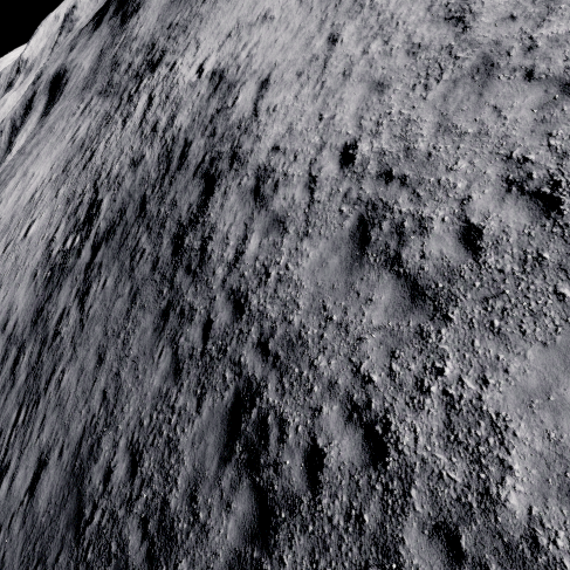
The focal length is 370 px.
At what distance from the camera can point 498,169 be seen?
584 cm

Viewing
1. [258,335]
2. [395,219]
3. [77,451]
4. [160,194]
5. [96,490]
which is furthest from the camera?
[160,194]

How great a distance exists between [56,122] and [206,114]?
38.3m

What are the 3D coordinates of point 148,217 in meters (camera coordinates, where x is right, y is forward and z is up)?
(-5.00, 13.66, 2.51)

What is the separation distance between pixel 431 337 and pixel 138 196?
13452mm

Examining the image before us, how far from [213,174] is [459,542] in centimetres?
1089

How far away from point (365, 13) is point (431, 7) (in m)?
2.63

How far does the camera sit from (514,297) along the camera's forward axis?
488 centimetres

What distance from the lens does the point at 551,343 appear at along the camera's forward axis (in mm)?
4408

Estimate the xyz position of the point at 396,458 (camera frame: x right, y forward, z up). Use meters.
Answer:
(1.45, 4.97, -2.25)

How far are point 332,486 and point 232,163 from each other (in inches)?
368

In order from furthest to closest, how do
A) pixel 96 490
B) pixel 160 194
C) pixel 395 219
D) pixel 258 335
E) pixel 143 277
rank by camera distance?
1. pixel 160 194
2. pixel 143 277
3. pixel 96 490
4. pixel 258 335
5. pixel 395 219

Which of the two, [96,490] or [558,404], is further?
[96,490]

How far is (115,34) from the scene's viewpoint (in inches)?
1879

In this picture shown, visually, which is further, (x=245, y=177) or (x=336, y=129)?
(x=245, y=177)

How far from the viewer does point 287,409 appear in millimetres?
6387

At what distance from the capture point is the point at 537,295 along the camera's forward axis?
4715 mm

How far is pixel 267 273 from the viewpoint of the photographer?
26.8 feet

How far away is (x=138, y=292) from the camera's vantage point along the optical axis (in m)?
11.7

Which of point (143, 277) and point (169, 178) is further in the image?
point (169, 178)

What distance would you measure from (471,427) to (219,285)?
6185 millimetres

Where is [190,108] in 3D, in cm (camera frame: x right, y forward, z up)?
(-425, 1651, 794)

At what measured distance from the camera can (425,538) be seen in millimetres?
4415
